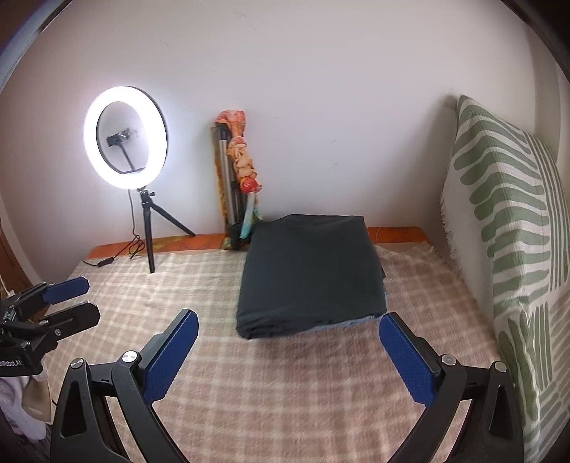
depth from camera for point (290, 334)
0.322 metres.
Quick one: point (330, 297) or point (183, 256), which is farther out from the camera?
Point (183, 256) is more distant.
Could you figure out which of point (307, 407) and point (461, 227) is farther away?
I think point (461, 227).
